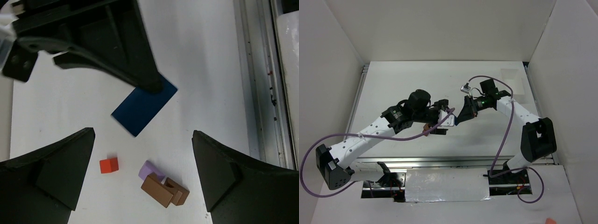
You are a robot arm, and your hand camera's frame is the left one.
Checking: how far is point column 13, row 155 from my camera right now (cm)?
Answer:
58.0cm
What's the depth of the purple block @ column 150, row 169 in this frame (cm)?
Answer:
37.1cm
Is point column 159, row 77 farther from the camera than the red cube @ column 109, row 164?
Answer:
No
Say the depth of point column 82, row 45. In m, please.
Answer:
0.151m
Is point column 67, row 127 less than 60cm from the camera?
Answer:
Yes
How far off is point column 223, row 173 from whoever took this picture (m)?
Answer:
0.088m
